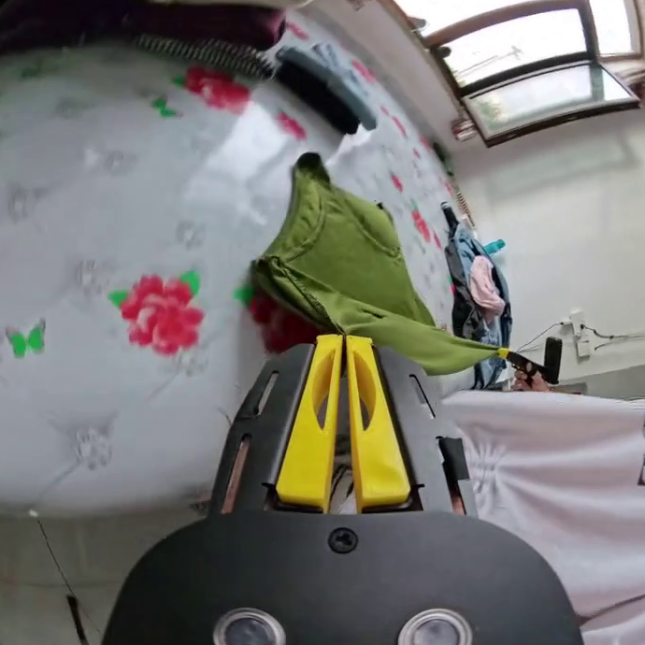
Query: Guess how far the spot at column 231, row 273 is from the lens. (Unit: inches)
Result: Looks like 11.3 inches.
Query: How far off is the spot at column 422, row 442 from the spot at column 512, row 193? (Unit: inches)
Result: Close to 91.6 inches.
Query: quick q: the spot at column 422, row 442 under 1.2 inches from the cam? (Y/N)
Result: N.
